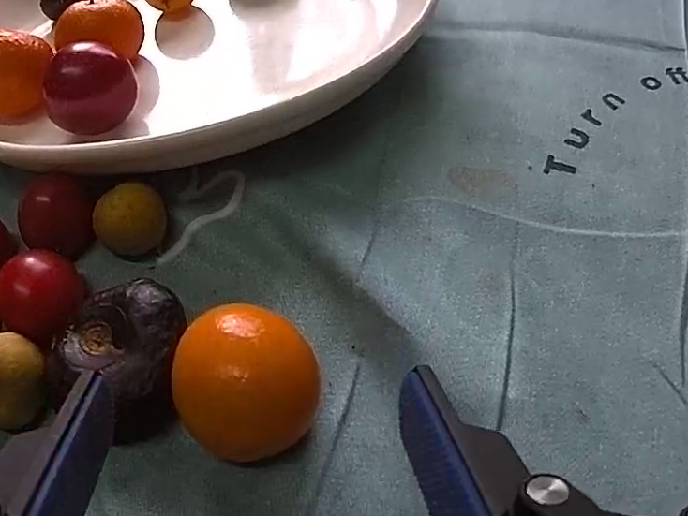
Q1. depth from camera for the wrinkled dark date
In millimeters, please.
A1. ~152 millimeters

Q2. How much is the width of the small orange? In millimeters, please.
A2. ~37 millimeters

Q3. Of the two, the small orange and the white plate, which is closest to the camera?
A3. The small orange

